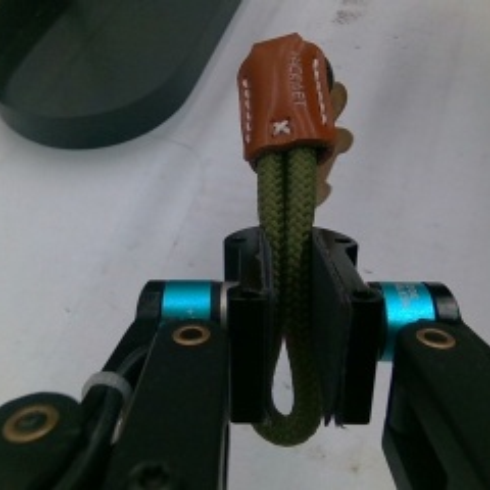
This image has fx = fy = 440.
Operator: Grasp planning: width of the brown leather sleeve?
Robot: 2 centimetres
